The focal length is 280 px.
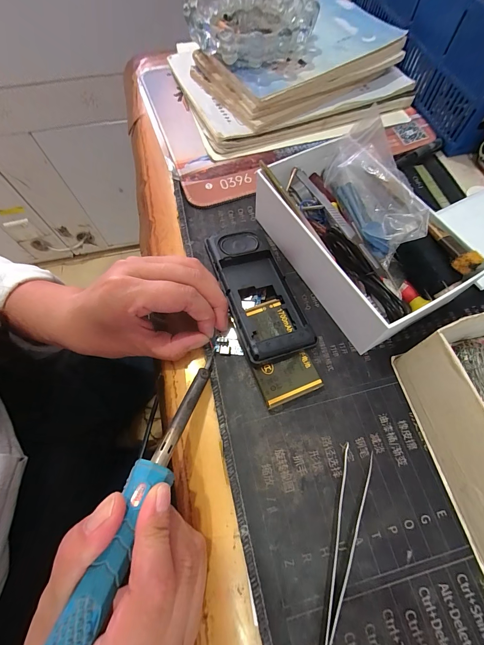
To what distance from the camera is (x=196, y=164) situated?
31.0cm

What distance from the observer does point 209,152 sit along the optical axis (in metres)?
0.316

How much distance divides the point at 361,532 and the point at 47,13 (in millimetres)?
1028

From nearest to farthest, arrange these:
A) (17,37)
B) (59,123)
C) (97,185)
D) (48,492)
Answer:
(48,492)
(17,37)
(59,123)
(97,185)

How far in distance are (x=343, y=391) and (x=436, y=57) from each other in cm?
38.4

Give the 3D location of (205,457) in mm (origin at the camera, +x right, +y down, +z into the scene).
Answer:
(-25, 96, 199)

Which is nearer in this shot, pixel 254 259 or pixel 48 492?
pixel 254 259

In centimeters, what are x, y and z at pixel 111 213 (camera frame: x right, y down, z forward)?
(-47.1, -39.4, 106.3)

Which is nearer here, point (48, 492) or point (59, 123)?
point (48, 492)

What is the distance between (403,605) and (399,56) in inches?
20.31

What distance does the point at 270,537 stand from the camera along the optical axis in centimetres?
17.5

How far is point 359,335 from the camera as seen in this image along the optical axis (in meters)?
0.213

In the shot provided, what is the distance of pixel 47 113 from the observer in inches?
30.34

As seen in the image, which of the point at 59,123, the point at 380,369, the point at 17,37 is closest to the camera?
the point at 380,369

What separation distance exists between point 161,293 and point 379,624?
0.778 feet

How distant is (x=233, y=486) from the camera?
0.614 feet

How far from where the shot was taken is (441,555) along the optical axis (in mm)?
166

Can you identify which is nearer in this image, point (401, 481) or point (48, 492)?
point (401, 481)

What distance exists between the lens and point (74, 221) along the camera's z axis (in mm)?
1057

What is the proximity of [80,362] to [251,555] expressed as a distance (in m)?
0.333

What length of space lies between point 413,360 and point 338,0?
45.6cm

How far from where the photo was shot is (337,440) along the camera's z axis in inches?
7.75

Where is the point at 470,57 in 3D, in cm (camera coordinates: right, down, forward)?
(23.0, -26.5, 28.6)
